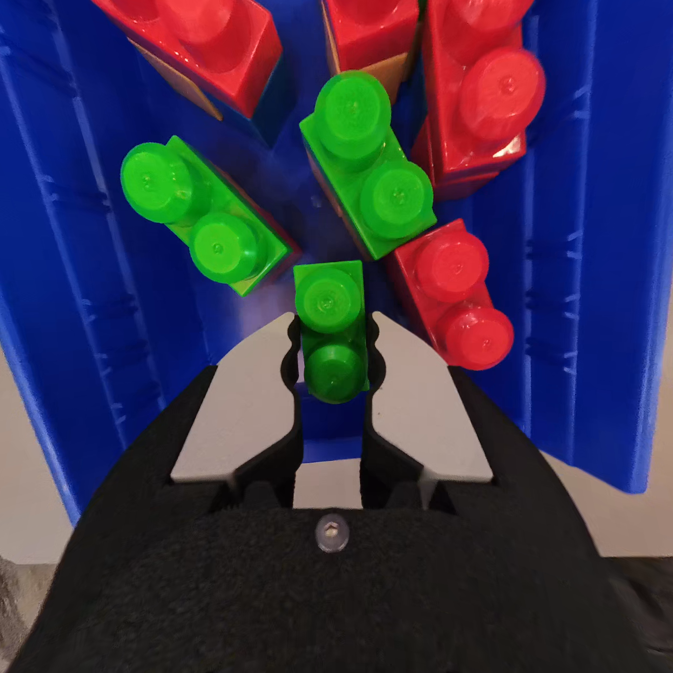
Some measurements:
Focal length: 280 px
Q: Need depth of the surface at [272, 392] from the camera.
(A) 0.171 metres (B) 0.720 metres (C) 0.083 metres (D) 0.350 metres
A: C
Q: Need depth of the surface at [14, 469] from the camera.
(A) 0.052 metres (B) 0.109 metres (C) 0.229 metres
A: C
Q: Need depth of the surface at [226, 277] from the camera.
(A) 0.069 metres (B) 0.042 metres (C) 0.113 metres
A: C
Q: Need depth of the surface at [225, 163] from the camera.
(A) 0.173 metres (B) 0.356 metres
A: A
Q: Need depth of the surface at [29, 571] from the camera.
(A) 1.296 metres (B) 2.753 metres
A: A
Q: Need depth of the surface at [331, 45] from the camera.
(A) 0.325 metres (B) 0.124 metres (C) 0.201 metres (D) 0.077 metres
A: B
